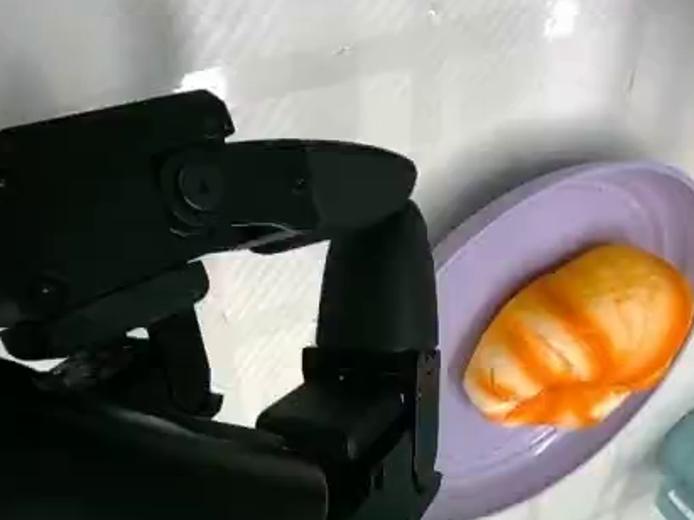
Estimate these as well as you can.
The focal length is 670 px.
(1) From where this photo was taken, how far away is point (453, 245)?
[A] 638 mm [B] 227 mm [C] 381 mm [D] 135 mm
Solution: B
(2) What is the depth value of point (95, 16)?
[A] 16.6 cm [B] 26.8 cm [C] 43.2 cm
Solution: A
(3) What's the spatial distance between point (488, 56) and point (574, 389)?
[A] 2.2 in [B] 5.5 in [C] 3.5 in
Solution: B
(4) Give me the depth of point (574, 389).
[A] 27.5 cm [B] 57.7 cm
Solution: A
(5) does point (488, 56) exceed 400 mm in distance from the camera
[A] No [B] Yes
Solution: A
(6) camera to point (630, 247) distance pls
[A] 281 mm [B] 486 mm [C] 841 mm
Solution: A
